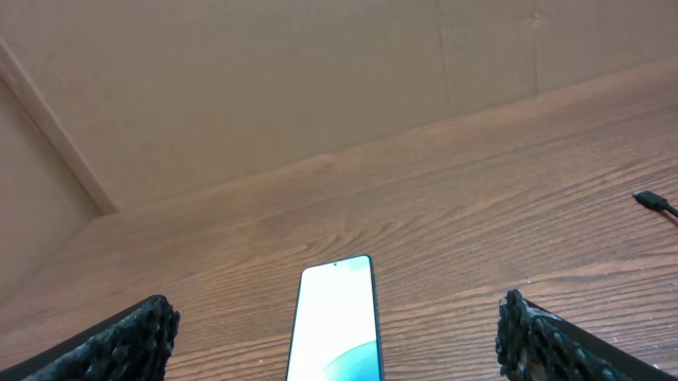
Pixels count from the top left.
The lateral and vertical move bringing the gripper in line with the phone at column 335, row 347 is 0 inches to the left and 6 inches down.
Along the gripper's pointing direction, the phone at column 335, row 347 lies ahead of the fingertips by 5 inches.
